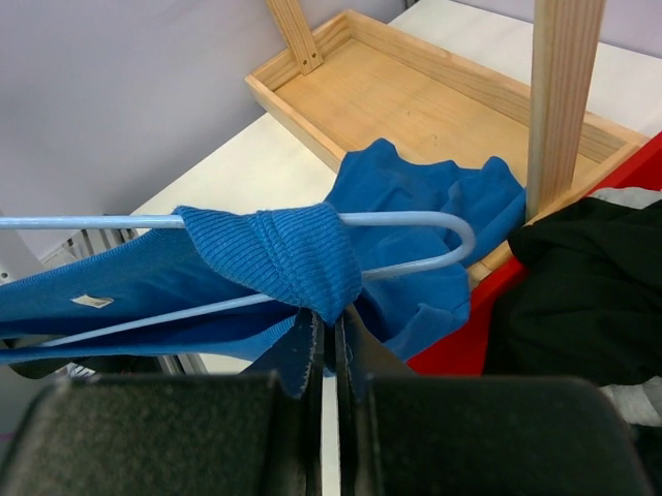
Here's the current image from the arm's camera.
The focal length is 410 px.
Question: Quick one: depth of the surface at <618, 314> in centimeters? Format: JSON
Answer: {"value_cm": 26.7}

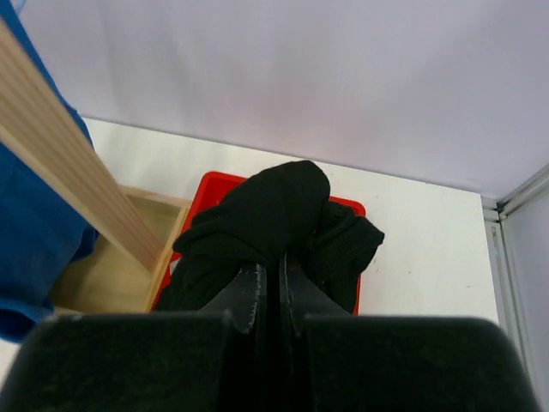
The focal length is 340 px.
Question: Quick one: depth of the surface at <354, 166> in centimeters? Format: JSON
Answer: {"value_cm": 72.4}

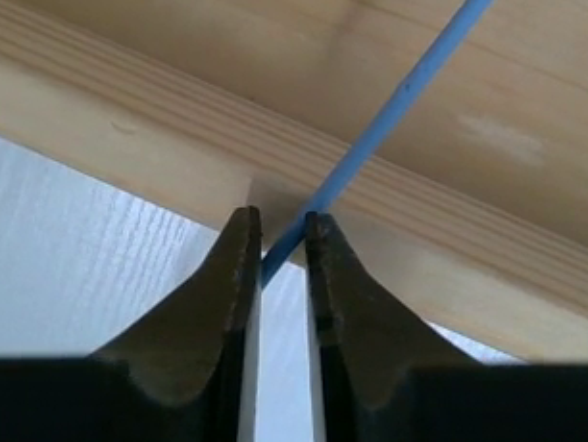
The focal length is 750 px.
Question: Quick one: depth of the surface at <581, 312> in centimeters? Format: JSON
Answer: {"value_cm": 15.8}

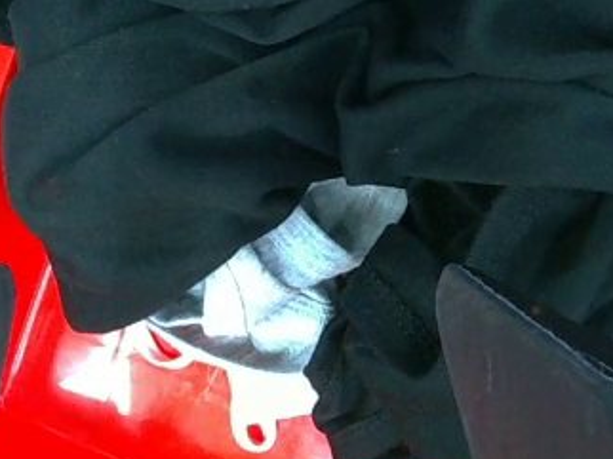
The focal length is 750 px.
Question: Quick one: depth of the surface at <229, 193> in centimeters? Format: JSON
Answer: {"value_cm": 20.9}

